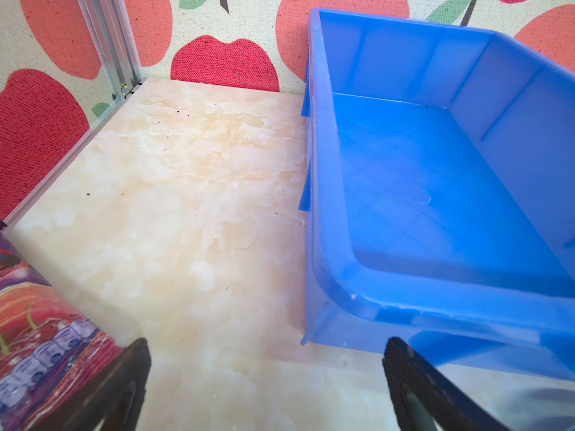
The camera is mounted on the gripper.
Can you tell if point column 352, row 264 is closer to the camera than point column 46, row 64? yes
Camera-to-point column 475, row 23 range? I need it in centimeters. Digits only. 36.3
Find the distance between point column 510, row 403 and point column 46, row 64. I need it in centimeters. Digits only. 49.4
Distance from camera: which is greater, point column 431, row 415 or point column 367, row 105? point column 367, row 105
